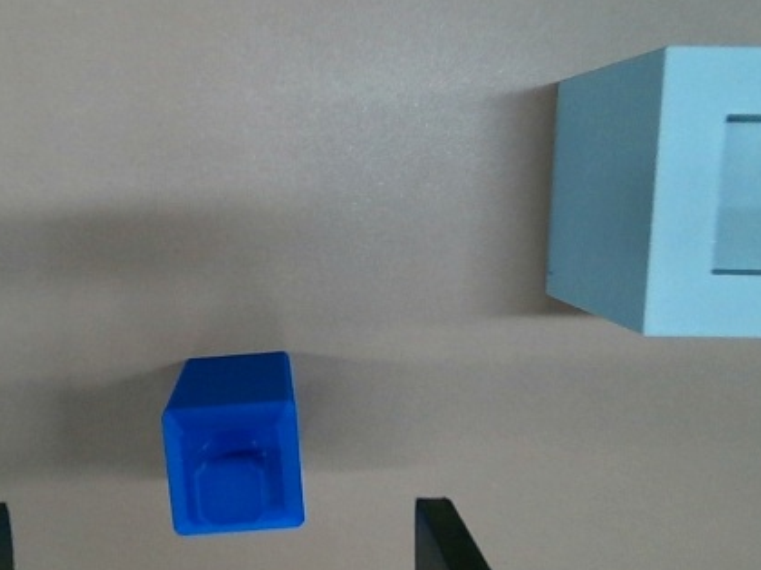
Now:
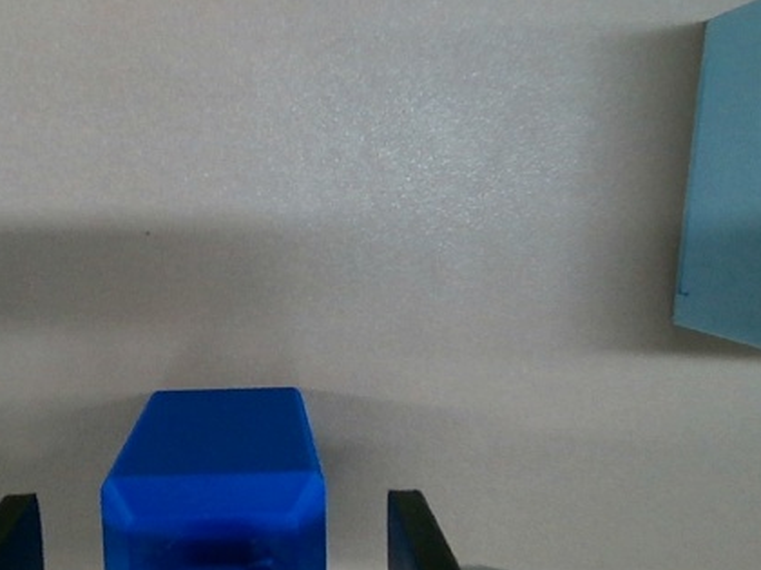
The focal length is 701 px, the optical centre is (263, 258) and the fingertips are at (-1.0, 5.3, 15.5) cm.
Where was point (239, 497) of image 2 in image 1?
[245, 416]
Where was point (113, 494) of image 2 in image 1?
[169, 419]
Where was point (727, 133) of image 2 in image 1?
[569, 164]
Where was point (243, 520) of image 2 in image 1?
[249, 429]
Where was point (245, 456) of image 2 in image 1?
[249, 394]
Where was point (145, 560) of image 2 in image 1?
[191, 456]
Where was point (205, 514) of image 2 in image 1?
[225, 427]
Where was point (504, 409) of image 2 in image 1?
[428, 360]
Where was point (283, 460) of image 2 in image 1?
[273, 395]
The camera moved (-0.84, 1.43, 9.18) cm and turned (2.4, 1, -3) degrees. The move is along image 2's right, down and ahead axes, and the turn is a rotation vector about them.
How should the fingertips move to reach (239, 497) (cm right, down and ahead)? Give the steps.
In image 1: (245, 416)
Lens distortion: small
Without the rotation = (245, 416) rotated by (-2.4, -1, 3) degrees = (223, 446)
Parallax in y = 446 − 497 = -51 px
Pixels from centre = 446 − 258 = 188 px
Depth = (focal length × move down − pixels from centre × move ahead) / parallax = (701 × 1.43 − 188 × 9.18) / (-51) = (1002.43 − 1725.84) / (-51) = -723.41 / (-51) = 14.2 cm
Right of the camera = (x − centre x) × depth / focal length = (239 − 263) × 14.2 / 701 = -0.5 cm
Down from the camera = (y − centre y) × depth / focal length = (497 − 258) × 14.2 / 701 = 4.8 cm
From the fingertips = (right, down, depth) − fingertips = (-0.5, 4.8, 14.2) − (-1.0, 5.3, 15.5) = (0.5, -0.5, -1.3) cm
If I closed now, would that point be between the fingertips? yes
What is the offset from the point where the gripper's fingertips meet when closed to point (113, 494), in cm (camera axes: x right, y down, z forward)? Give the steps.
In image 1: (169, 419)
Lens distortion: small
Without the rotation = (169, 419) rotated by (-2.4, -1, 3) degrees = (146, 445)
Parallax in y = 445 − 494 = -49 px
Pixels from centre = 445 − 258 = 187 px
Depth = (focal length × move down − pixels from centre × move ahead) / parallax = (701 × 1.43 − 187 × 9.18) / (-49) = (1002.43 − 1716.66) / (-49) = -714.23 / (-49) = 14.6 cm
Right of the camera = (x − centre x) × depth / focal length = (113 − 263) × 14.6 / 701 = -3.1 cm
Down from the camera = (y − centre y) × depth / focal length = (494 − 258) × 14.6 / 701 = 4.9 cm
From the fingertips = (right, down, depth) − fingertips = (-3.1, 4.9, 14.6) − (-1.0, 5.3, 15.5) = (-2.1, -0.4, -0.9) cm
If I closed now, would that point be between the fingertips? maybe
